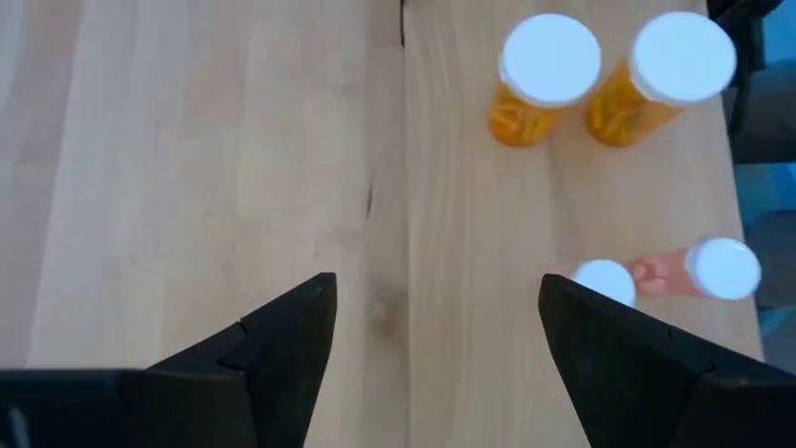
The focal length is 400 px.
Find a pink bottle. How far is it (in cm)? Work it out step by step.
Location: (712, 269)
Edges: (695, 245), (695, 295)
Size in the image = 295 - 245 = 50 px
True size: about 2.2 cm
Depth = focal length * true size / size in the image = 400 * 2.2 / 50 = 17.6 cm
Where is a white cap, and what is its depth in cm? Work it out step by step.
Location: (551, 50)
Edges: (503, 49), (599, 72)
Size in the image = sqrt((599 - 503)^2 + (72 - 49)^2) = 99 px
True size: about 4.5 cm
Depth = focal length * true size / size in the image = 400 * 4.5 / 99 = 18.2 cm
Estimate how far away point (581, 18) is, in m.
0.262
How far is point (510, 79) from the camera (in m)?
0.186
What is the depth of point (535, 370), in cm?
22.5
